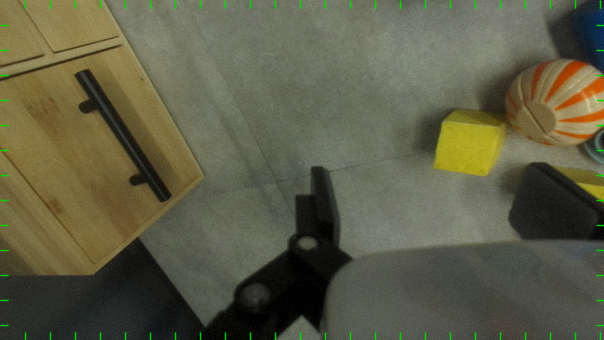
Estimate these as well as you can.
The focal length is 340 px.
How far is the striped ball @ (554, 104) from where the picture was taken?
19.4 cm
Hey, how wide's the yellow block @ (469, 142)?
4.3 cm
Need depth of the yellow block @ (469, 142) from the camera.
24.1 cm
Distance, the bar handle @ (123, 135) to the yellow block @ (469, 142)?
27.4 cm
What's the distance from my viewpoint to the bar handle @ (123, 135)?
28.7 cm
